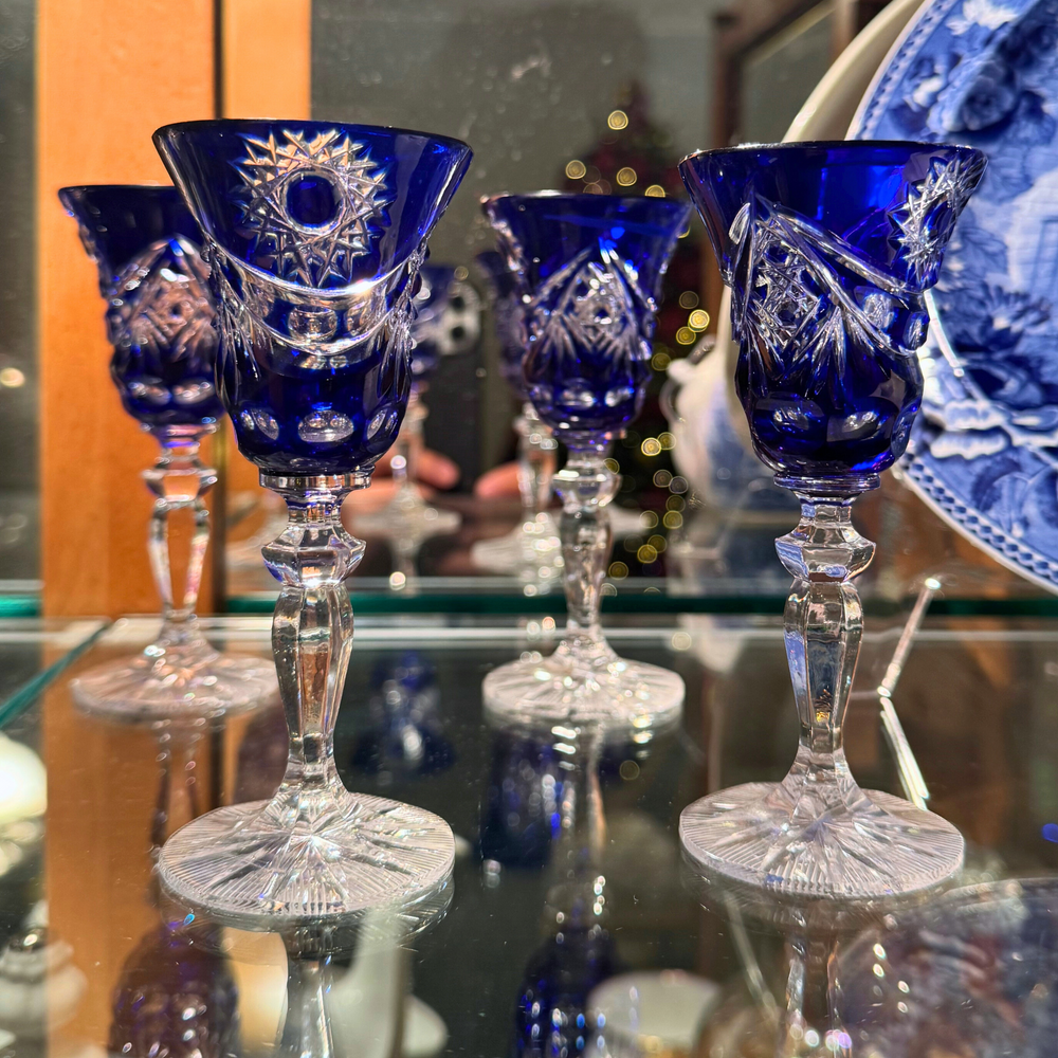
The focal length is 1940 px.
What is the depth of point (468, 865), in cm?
39.5
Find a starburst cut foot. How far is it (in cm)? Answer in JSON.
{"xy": [307, 860], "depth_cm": 38.6}
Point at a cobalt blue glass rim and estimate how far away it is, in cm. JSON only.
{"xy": [301, 124], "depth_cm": 35.6}
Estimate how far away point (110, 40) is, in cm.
54.7
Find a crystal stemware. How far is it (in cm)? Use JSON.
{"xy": [313, 451], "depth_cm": 37.5}
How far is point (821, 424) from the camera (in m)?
0.38
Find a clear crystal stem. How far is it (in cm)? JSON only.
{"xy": [312, 636], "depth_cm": 39.1}
